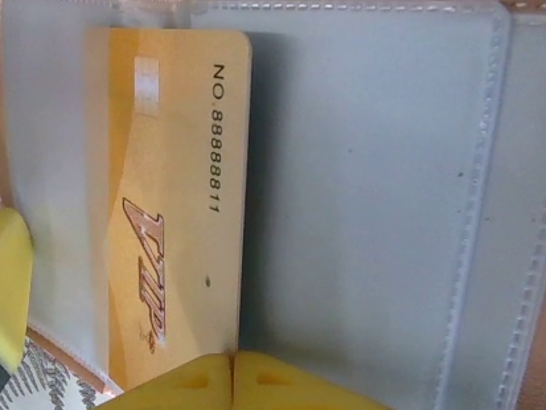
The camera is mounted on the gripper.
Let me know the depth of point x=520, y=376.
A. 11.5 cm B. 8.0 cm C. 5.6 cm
B
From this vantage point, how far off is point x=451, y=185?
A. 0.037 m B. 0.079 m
B
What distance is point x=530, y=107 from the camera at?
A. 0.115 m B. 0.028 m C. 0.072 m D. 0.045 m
C
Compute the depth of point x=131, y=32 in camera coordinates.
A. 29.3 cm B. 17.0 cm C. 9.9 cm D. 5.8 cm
C
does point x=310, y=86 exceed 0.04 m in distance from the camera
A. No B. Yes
B
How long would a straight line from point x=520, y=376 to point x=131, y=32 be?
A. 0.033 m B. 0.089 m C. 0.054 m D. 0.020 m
B
